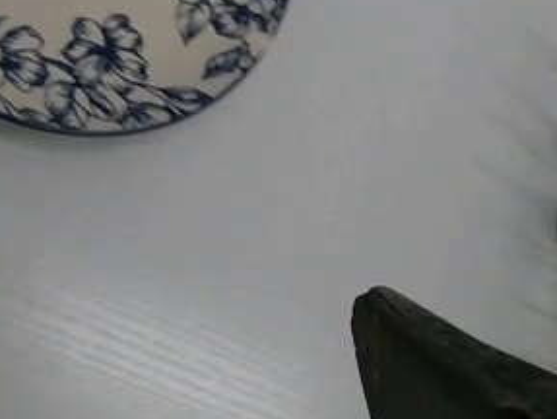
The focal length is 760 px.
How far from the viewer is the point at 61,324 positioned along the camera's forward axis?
0.28 meters

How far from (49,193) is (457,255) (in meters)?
0.23

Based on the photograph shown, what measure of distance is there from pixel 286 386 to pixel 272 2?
171 millimetres

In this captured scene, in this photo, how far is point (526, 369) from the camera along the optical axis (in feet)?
0.34

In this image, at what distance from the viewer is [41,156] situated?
0.936 feet

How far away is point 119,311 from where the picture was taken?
29.9 centimetres

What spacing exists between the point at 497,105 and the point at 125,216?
245 millimetres

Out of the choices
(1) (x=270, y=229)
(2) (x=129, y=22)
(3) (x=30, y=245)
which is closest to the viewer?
(3) (x=30, y=245)

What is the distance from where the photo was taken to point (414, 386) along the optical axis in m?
0.12

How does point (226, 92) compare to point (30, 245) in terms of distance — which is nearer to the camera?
point (30, 245)

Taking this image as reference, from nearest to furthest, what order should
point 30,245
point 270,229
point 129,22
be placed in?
point 30,245
point 129,22
point 270,229

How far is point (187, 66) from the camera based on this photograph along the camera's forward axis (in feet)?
1.04

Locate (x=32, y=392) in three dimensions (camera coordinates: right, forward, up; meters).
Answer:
(-0.092, 0.274, -0.069)

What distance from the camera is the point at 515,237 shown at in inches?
17.78

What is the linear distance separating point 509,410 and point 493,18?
0.41 meters

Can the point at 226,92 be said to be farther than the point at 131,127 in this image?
Yes

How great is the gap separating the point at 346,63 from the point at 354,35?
1.6 cm

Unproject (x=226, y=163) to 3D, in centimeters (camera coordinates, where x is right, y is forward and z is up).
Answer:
(-2.4, 33.6, 2.0)

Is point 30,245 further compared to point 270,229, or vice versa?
point 270,229

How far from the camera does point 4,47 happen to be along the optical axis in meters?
0.27

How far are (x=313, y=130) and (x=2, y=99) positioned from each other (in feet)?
0.51

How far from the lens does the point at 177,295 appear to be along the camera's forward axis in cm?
31.6

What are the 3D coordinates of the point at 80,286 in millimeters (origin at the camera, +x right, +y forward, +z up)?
(-78, 290, -30)
